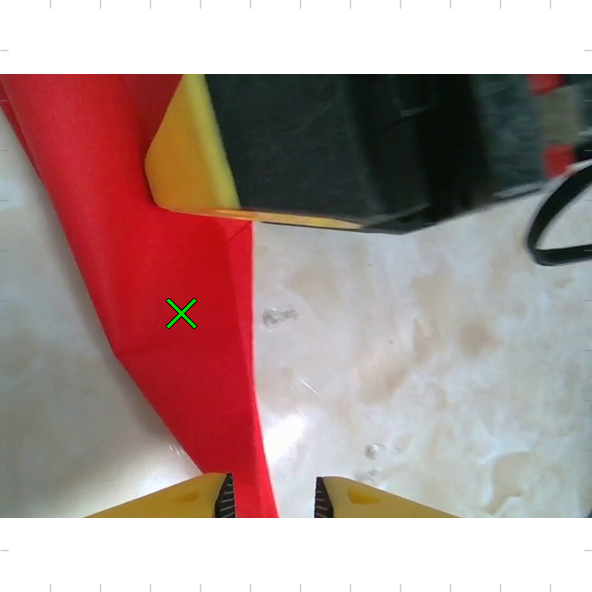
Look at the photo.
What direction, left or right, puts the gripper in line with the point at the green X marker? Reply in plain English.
left
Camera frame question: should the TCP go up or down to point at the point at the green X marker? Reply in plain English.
Move the hand up.
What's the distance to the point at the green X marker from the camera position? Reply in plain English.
Around 5.4 in.
